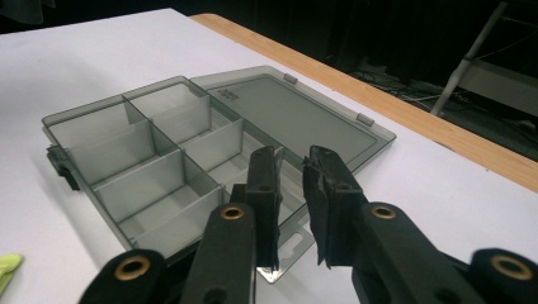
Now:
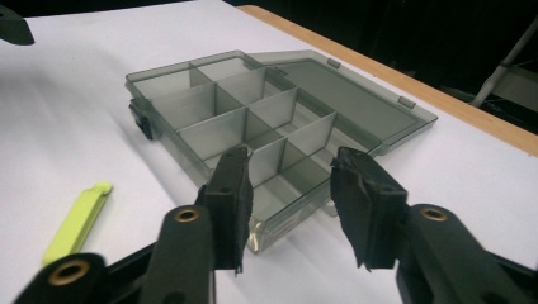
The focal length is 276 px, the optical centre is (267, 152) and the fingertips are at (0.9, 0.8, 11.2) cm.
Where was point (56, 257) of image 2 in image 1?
out of view
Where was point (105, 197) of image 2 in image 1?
[10, 274]
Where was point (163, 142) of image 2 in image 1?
[89, 193]
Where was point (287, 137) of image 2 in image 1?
[225, 184]
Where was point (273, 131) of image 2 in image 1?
[207, 175]
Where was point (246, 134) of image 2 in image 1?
[187, 176]
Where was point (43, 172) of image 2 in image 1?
out of view
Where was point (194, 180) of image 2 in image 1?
[121, 241]
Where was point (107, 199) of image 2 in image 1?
[13, 277]
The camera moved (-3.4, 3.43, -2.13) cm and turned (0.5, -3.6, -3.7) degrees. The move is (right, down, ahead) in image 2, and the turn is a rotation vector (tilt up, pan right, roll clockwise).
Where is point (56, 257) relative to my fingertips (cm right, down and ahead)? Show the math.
Same point in image 1: out of view, so can't triangulate
Depth ≈ 15.8 cm
Right of the camera ≈ -12.2 cm
Down from the camera ≈ 6.1 cm
Offset = (right, down, depth) − fingertips = (-12.2, 6.1, 15.8) − (0.9, 0.8, 11.2) = (-13.1, 5.3, 4.6) cm
Between the fingers? no
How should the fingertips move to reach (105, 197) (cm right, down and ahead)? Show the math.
Same point in image 1: (10, 274)
Lens distortion: small
Corrected for the turn = (10, 274) rotated by (-0.5, 3.6, 3.7) degrees = (33, 255)
Shift in x = 33 − 105 = -72 px
Pixels from centre = 33 − 267 = -234 px
Depth = (focal length × move right − pixels from centre × move ahead) ÷ shift = (276 × (-3.4) − (-234) × (-2.13)) ÷ (-72) = (-938.4 − 498.42) ÷ (-72) = -1436.82 ÷ (-72) = 20.0 cm
Right of the camera ≈ -11.9 cm
Down from the camera ≈ 3.3 cm
Offset = (right, down, depth) − fingertips = (-11.9, 3.3, 20.0) − (0.9, 0.8, 11.2) = (-12.8, 2.5, 8.8) cm
Between the fingers? no
